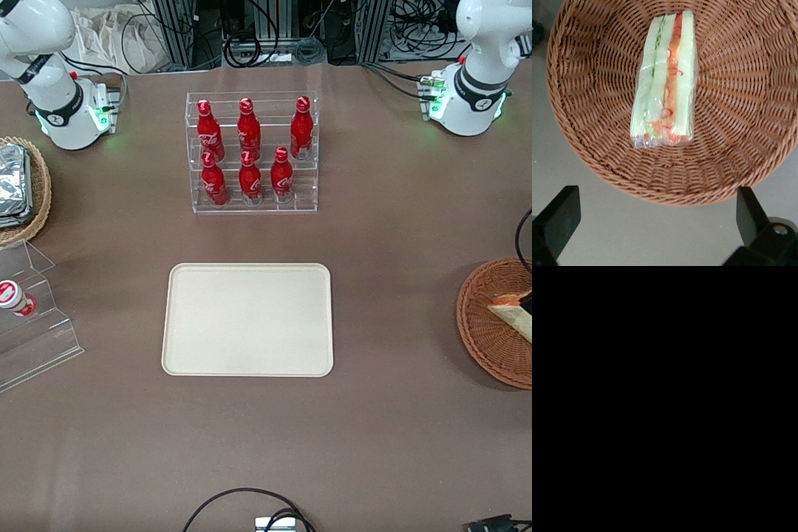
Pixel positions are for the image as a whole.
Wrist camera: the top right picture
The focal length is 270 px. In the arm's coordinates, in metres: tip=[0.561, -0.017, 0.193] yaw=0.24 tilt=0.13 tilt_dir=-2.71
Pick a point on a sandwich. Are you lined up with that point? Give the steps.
Sandwich: pixel (666, 90)
Spot straight below the gripper: (689, 116)
Gap right in the image ≈ -0.010 m
Gap up in the image ≈ 0.050 m
Image right, in the arm's axes = (cos(yaw), sin(yaw)) = (cos(0.24), sin(0.24)) = (0.971, 0.238)
Image up, in the arm's axes = (-sin(yaw), cos(yaw)) = (-0.238, 0.971)
Move = gap right * image right + gap up * image up = -0.010 * (0.971, 0.238) + 0.050 * (-0.238, 0.971) = (-0.022, 0.046) m
New position = tip + move = (0.561, -0.017) + (-0.022, 0.046) = (0.539, 0.029) m
Length of the move = sqrt((-0.022)^2 + 0.046^2) = 0.051 m
Lined up (within 0.02 m)? 0.051 >= 0.02, so no
